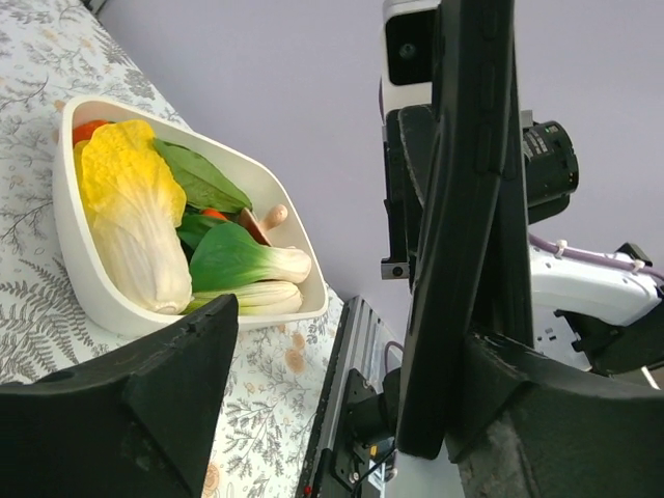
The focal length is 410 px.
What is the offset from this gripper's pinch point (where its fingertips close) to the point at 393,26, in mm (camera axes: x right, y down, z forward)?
(33, -135, 56)

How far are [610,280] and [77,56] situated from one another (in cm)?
71.9

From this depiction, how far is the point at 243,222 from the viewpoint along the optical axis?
2.018 feet

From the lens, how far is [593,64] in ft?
2.025

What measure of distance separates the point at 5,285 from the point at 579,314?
1.913 ft

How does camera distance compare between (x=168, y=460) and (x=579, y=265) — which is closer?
(x=168, y=460)

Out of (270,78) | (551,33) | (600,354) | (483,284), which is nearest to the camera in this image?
(483,284)

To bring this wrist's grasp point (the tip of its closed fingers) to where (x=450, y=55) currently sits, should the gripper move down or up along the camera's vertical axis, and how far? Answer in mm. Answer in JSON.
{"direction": "up", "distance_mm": 69}

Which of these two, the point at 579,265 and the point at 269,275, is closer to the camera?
the point at 579,265

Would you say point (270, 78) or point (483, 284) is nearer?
point (483, 284)

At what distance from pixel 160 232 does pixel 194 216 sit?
0.107 metres

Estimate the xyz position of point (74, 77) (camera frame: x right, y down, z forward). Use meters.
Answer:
(-0.348, -0.235, 0.536)

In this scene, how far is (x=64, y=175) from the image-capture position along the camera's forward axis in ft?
1.162

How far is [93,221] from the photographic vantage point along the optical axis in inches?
14.75

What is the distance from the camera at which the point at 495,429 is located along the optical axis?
85 millimetres

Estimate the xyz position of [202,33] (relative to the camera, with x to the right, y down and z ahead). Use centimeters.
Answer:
(-22.6, -37.8, 69.2)

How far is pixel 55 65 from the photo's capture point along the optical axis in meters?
0.521

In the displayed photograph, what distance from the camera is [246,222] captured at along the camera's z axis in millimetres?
613

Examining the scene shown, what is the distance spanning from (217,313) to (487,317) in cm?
7.9

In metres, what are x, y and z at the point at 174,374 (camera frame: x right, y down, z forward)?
(-0.036, 0.028, 0.092)

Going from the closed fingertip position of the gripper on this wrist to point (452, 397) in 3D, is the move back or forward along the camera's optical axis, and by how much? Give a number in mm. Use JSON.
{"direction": "back", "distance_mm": 37}

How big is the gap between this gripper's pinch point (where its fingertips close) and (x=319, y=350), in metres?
0.532

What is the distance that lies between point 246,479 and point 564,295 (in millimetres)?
378

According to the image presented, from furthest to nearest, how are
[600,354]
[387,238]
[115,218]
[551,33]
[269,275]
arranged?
[387,238], [551,33], [269,275], [600,354], [115,218]

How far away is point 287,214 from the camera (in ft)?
2.164

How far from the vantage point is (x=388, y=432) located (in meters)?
0.577

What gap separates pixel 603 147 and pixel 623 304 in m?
0.394
